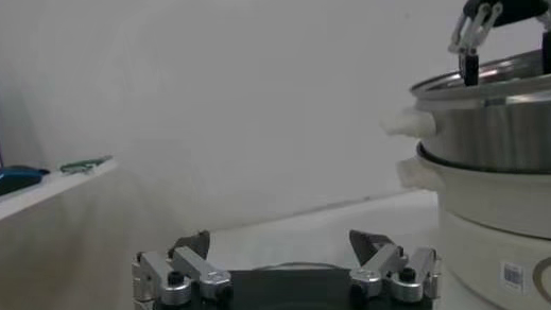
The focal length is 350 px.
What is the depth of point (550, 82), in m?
0.242
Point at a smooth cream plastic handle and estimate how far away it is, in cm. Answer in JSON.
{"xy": [413, 123], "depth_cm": 35.1}
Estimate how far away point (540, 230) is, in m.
0.276
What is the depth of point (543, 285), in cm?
28.3
